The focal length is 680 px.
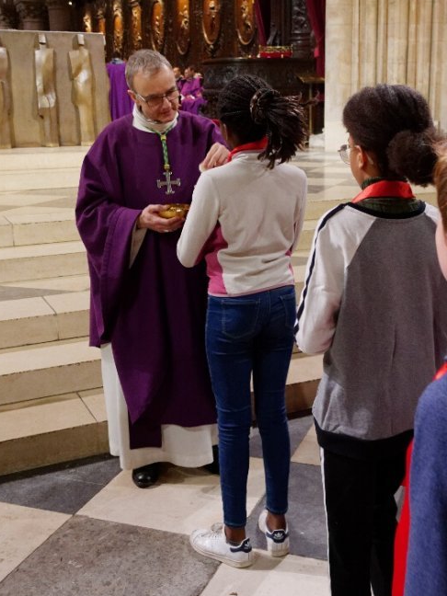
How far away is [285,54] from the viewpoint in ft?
35.2

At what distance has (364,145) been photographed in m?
1.59

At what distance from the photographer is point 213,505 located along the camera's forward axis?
3020 mm

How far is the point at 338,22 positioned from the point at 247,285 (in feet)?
25.0

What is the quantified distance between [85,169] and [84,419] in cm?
129

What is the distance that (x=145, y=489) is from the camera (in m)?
3.18

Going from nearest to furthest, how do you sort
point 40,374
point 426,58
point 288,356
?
point 288,356 < point 40,374 < point 426,58

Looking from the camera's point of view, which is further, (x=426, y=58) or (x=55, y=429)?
(x=426, y=58)

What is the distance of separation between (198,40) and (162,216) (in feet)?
42.8

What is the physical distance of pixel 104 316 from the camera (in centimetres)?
311

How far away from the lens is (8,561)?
267 cm

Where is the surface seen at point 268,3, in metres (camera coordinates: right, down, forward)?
(0.79, -5.12, 11.76)

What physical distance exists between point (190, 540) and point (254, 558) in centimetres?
28

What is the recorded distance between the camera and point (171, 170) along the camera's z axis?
10.0ft

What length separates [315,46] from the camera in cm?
1094

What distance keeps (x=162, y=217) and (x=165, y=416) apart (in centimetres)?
95

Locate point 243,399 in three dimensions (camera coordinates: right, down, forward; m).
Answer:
(0.07, 0.36, 2.43)

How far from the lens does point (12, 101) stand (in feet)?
26.3

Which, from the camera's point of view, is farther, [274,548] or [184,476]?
[184,476]

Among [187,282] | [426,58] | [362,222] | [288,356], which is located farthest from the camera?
[426,58]

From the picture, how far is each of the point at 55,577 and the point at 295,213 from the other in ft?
5.17

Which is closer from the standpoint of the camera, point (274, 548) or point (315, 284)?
point (315, 284)

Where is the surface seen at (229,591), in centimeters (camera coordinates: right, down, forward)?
(3, 103, 243)
